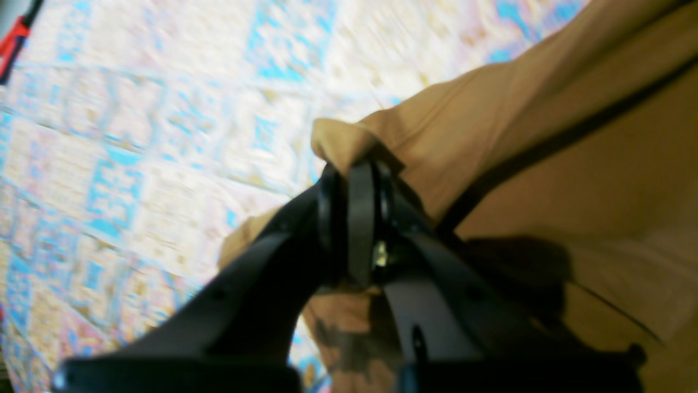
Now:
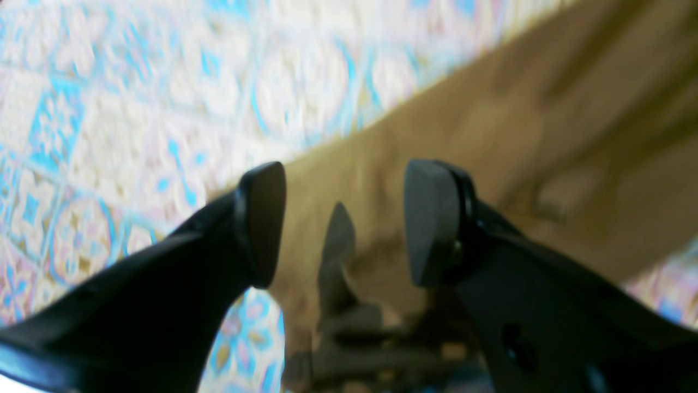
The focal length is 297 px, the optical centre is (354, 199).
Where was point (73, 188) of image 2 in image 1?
[137, 255]
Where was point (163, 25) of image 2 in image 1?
[215, 93]
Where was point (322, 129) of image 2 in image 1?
hidden
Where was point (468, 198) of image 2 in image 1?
on the gripper
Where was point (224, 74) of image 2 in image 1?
[279, 143]
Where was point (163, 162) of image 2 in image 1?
[220, 230]
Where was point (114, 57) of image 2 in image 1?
[168, 125]
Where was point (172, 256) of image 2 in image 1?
on the gripper
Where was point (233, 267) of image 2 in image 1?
on the gripper
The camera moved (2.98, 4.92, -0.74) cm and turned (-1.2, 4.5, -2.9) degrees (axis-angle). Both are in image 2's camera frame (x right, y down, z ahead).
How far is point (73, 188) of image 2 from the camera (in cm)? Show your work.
In image 1: (137, 255)
Lens distortion: small
Without the rotation = (137, 255) rotated by (1.2, -4.5, 2.9) degrees = (97, 240)
Parallax in y = 240 - 188 = 52 px
Pixels from centre = 240 - 199 = 41 px
Depth = (focal length · move down - pixels from centre · move ahead) / parallax = (297 · 4.92 - 41 · (-0.74)) / 52 = (1461.24 - (-30.34)) / 52 = 1491.58 / 52 = 28.7 cm
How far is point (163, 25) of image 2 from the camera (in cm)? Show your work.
In image 1: (215, 93)
Lens distortion: small
Without the rotation = (215, 93) rotated by (1.2, -4.5, 2.9) degrees = (190, 74)
Parallax in y = 74 - 25 = 49 px
Pixels from centre = 74 - 199 = -125 px
Depth = (focal length · move down - pixels from centre · move ahead) / parallax = (297 · 4.92 - (-125) · (-0.74)) / 49 = (1461.24 - 92.5) / 49 = 1368.74 / 49 = 27.9 cm
